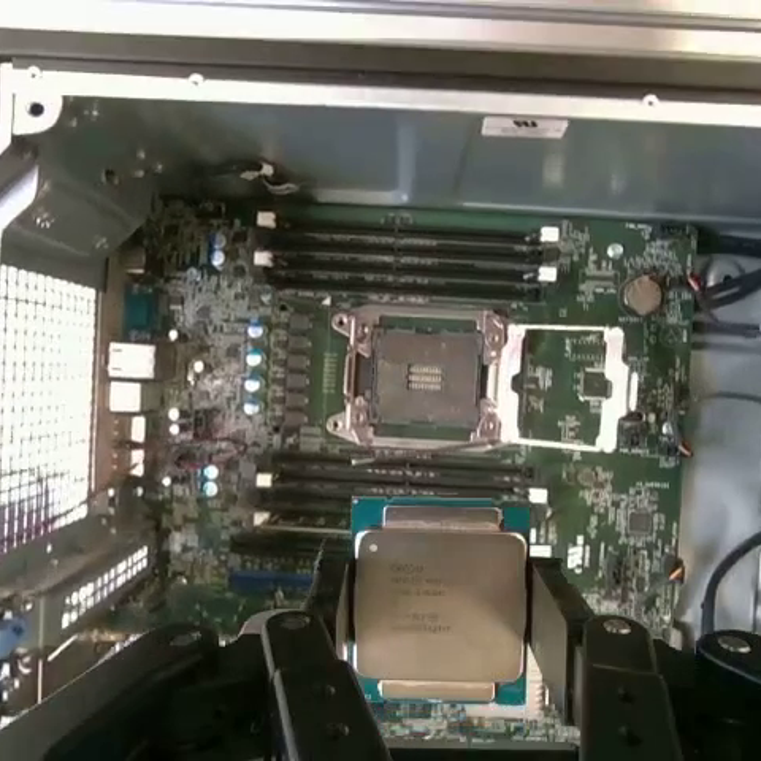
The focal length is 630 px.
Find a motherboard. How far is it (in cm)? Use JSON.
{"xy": [367, 349], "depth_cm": 34.0}
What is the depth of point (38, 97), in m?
0.19
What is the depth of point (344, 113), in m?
0.21
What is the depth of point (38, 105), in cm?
19.3
